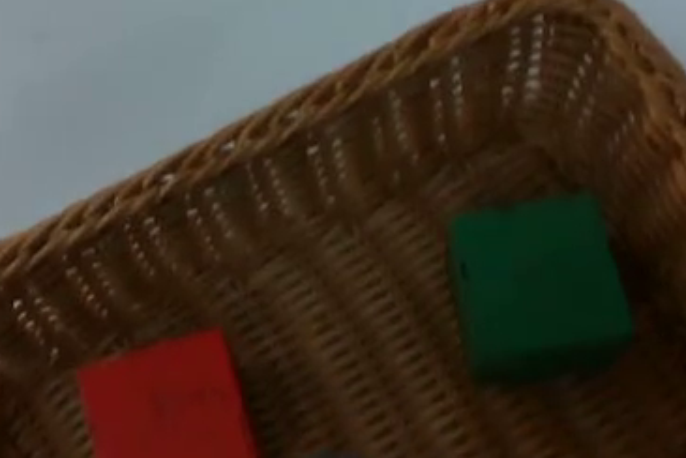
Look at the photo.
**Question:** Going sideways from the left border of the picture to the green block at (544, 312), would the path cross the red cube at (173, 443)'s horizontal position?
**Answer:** Yes.

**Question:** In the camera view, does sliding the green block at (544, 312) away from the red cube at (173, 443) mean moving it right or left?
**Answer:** Right.

